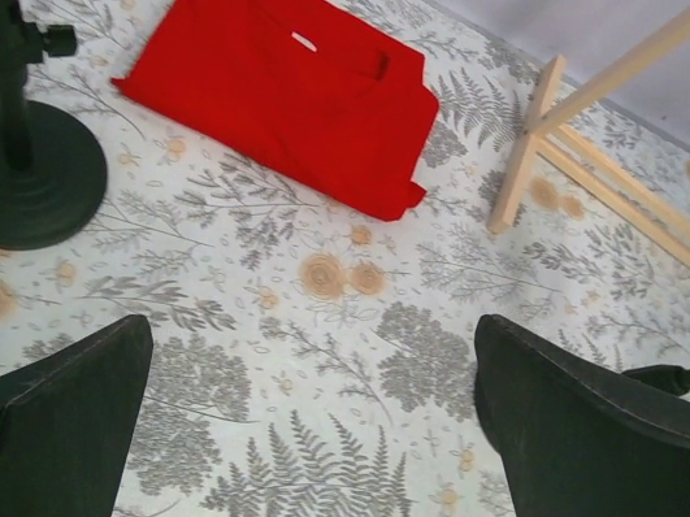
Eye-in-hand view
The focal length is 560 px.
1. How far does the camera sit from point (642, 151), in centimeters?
Approximately 71.4 centimeters
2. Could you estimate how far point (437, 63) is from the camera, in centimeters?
Approximately 60.6 centimeters
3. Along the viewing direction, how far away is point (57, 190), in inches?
Approximately 14.7 inches
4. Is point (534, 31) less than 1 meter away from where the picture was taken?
Yes
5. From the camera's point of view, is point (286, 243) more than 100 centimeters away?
No
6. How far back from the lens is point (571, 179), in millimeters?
Approximately 633 millimeters
